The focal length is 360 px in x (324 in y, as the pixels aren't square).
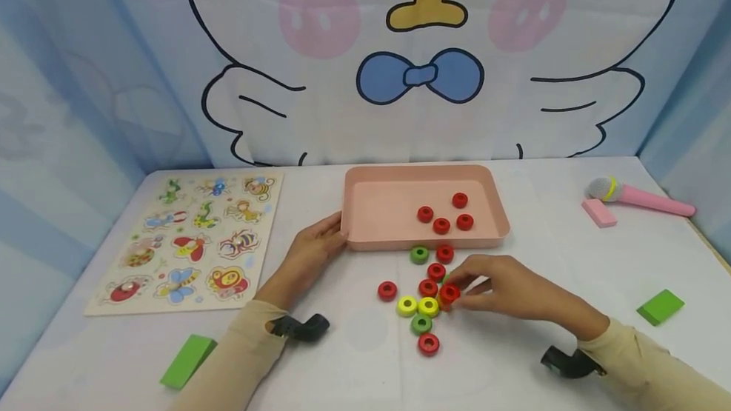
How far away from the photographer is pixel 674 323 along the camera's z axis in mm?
465

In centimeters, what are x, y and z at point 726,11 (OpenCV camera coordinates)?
(53.7, -32.0, 47.0)

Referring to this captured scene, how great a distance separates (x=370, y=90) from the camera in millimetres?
598

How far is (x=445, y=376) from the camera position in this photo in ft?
1.485

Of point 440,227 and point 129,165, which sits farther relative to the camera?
point 129,165

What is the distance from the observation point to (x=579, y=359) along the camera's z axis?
0.395 meters

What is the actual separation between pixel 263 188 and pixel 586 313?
21.83 inches

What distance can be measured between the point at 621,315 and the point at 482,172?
31.9 centimetres

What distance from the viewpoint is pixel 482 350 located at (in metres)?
0.467

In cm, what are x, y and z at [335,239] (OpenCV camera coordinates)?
(-4.2, 5.4, 54.0)

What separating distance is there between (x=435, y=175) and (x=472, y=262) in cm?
24.3

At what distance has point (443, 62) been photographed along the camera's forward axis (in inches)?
22.66

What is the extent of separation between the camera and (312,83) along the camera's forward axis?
0.582m

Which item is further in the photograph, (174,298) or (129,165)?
(129,165)

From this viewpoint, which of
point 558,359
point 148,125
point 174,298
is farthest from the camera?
point 148,125

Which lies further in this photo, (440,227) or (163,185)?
(163,185)

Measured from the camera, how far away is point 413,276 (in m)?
0.549

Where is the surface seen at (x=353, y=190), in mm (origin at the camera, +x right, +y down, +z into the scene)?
(-20, -31, 650)

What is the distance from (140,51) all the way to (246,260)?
0.378m

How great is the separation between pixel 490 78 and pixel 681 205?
1.384ft

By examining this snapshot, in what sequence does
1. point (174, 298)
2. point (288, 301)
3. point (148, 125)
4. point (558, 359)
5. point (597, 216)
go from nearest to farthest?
point (558, 359), point (288, 301), point (174, 298), point (597, 216), point (148, 125)

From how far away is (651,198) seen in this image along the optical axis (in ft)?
1.952

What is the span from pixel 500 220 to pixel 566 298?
23.6 centimetres
